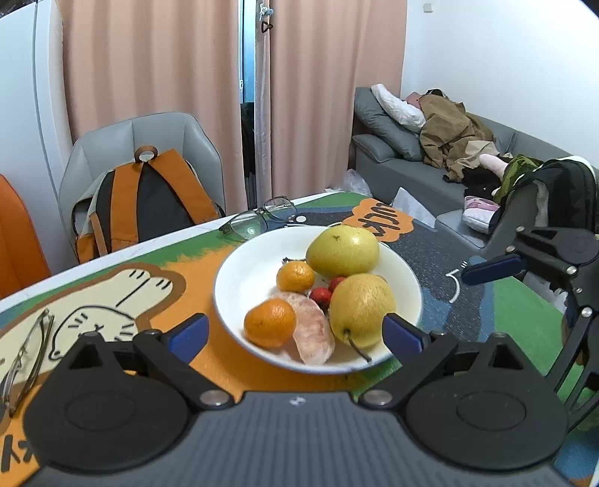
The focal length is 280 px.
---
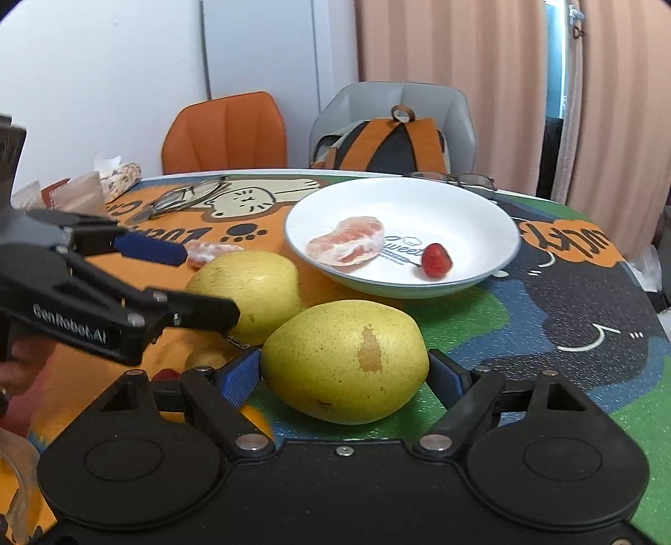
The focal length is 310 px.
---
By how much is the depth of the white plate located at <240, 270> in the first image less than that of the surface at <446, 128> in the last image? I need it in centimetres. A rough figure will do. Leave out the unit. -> 41
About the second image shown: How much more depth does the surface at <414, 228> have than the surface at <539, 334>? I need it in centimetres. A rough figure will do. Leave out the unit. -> 11
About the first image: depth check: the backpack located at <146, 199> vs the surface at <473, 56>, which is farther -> surface at <473, 56>
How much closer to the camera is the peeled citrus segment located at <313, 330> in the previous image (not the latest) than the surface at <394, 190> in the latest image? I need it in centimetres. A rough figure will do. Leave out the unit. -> 11
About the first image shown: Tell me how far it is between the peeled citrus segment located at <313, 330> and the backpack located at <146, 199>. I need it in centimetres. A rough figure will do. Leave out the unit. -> 53
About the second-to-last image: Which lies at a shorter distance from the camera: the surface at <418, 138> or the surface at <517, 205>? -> surface at <517, 205>
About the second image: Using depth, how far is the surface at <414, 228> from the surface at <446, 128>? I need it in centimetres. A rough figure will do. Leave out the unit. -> 54
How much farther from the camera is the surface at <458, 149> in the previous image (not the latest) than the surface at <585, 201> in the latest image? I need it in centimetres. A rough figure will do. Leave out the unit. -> 43
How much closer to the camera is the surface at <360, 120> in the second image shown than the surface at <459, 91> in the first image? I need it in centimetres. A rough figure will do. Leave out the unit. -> 94
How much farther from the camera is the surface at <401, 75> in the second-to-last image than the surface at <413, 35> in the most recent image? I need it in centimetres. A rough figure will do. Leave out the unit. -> 94
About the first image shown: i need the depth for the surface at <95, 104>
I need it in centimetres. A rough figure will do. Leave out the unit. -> 90
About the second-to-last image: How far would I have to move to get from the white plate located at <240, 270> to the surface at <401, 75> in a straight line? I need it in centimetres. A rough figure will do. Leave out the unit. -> 256
